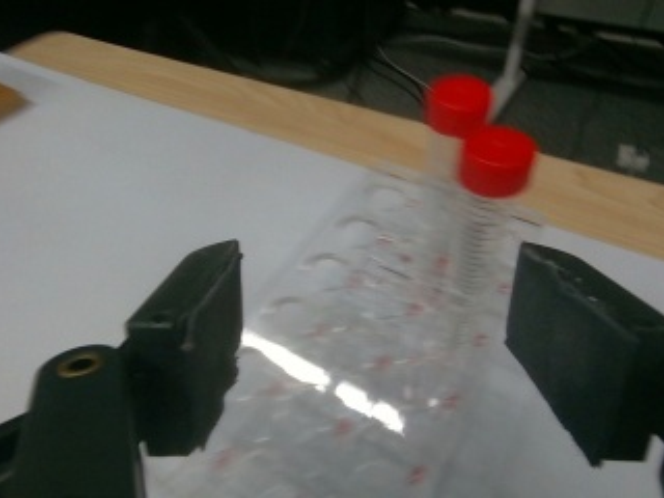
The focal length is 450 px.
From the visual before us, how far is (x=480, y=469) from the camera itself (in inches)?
7.35

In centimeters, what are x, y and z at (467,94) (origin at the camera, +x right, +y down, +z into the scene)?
(4.3, -4.9, 14.4)

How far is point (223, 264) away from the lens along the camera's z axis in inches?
3.41

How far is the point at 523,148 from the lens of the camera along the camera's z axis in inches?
4.79

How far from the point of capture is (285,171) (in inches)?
12.75

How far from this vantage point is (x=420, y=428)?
0.131 meters

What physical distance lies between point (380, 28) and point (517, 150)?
1721 millimetres

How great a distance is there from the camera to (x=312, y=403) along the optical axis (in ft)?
0.460

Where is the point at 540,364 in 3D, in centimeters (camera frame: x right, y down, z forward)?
(4.0, 2.2, 8.7)

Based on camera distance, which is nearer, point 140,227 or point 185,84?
point 140,227

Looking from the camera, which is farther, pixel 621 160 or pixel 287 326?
pixel 621 160

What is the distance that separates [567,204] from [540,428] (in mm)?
175

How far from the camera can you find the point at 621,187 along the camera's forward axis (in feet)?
1.053

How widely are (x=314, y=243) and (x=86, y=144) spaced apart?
225 mm

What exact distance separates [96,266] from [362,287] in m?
0.163

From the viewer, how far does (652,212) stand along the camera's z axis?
30.3cm

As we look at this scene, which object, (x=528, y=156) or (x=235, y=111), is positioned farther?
(x=235, y=111)

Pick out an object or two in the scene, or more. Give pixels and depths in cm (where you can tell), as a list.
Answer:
- red-capped tubes (496, 160): 12.0 cm
- rack (360, 343)
